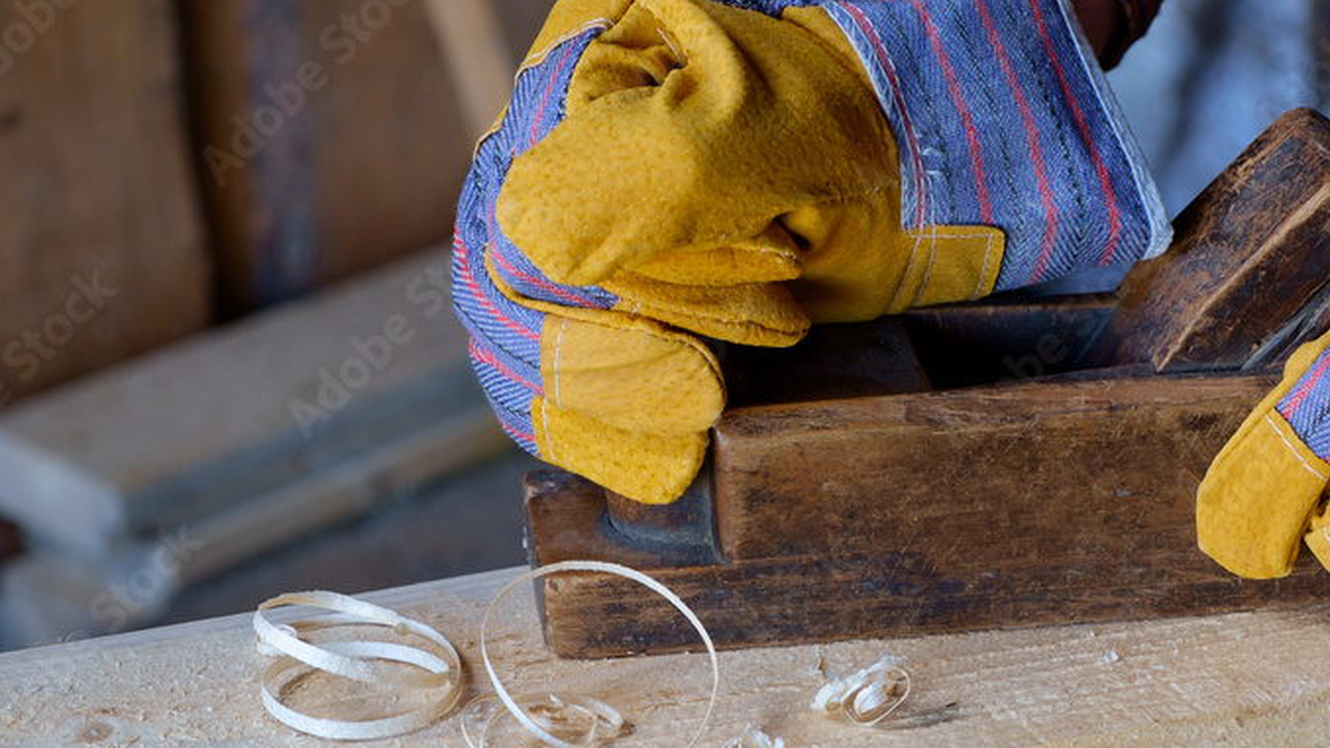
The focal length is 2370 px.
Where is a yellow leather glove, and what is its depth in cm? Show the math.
Location: (773, 185)
Opposite edges: (460, 309), (1091, 55)
Size in pixels = sqrt((1091 - 460)^2 + (309 - 55)^2) = 680 px
True size: about 17.3 cm
Depth = focal length * true size / size in pixels = 2370 * 17.3 / 680 = 60.3 cm
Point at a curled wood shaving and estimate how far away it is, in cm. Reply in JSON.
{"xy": [582, 715], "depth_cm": 59.9}
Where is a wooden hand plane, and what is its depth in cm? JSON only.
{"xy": [1014, 430], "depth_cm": 60.2}
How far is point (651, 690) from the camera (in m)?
0.61
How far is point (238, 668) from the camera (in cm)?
61.4
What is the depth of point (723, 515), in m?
0.61
